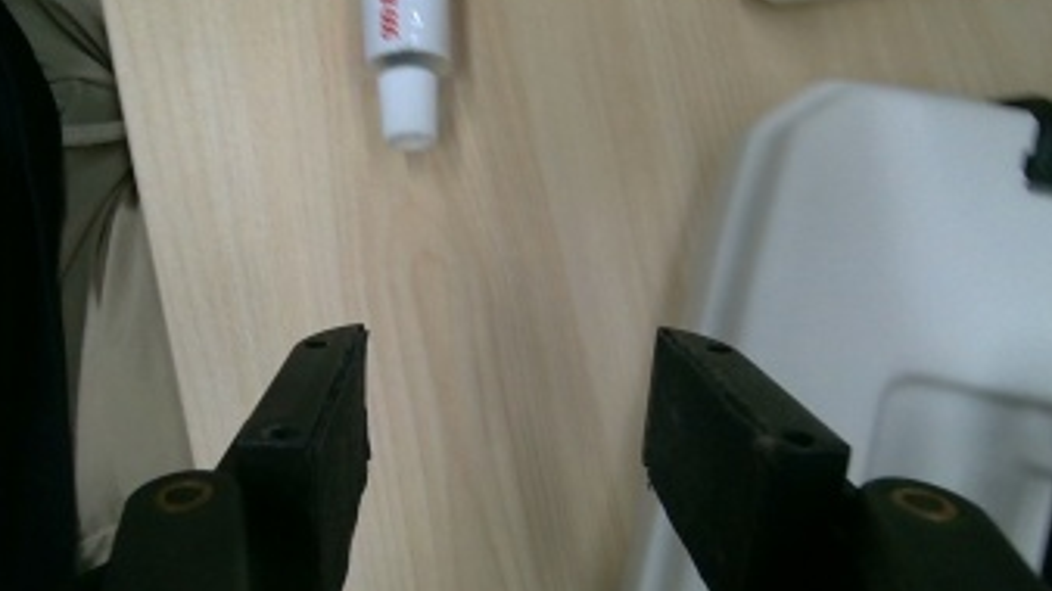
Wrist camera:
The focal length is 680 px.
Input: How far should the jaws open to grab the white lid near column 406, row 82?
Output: 12 millimeters
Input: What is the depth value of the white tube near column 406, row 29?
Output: 158 millimeters
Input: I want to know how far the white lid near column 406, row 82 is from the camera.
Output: 160 millimeters
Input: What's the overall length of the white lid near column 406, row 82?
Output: 19 millimeters
